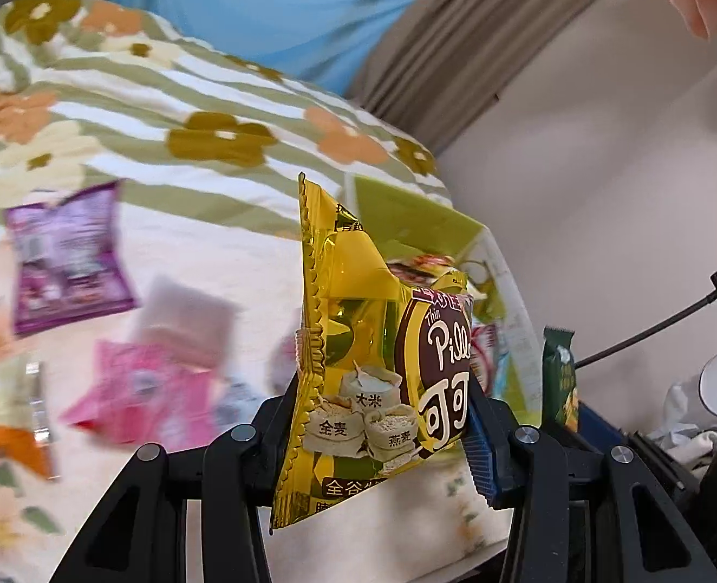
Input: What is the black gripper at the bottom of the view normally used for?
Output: It is used for grasping and holding objects.
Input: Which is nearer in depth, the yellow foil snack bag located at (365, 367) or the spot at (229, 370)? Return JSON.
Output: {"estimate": "yellow foil snack bag located at (365, 367)"}
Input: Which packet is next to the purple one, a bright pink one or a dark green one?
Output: The bright pink packet is next to the purple one.
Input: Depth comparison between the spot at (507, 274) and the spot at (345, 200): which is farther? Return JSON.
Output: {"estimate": "spot at (507, 274)"}
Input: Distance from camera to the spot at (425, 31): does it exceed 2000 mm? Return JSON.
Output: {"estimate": false}
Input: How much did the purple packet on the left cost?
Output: Can't tell from the photo.
